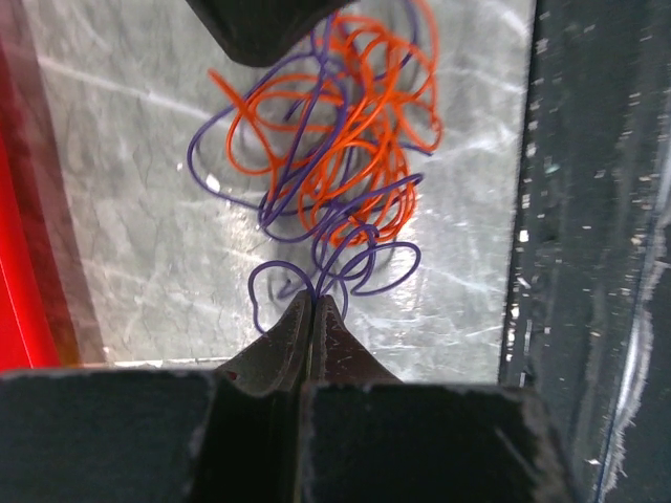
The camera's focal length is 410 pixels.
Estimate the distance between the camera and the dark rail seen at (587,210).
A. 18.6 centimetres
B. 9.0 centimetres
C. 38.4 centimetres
A. 18.6 centimetres
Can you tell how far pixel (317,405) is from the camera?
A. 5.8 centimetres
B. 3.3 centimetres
B. 3.3 centimetres
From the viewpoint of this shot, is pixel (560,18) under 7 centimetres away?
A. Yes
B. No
B. No
